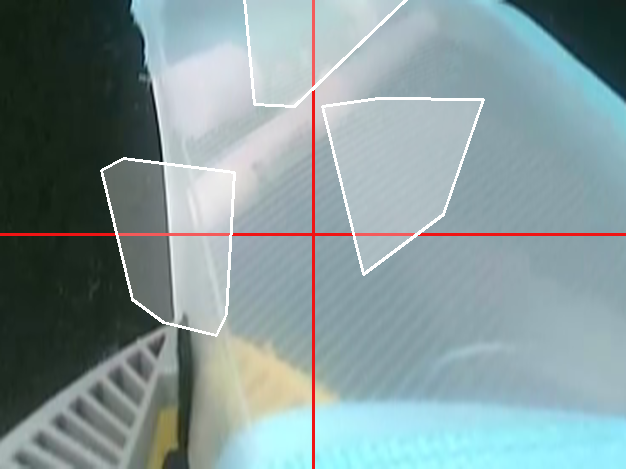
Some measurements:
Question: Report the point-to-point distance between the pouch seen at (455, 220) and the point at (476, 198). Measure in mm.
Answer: 11 mm

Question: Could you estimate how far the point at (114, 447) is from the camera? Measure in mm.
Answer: 107 mm

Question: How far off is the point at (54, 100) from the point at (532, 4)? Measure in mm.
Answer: 172 mm

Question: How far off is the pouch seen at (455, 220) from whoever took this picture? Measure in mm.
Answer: 223 mm

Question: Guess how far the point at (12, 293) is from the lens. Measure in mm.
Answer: 246 mm

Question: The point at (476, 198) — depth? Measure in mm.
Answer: 229 mm

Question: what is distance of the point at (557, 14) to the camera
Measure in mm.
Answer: 285 mm

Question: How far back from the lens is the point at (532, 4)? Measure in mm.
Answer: 284 mm

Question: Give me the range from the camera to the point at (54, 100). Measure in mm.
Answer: 254 mm

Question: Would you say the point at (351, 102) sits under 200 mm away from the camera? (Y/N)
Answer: N

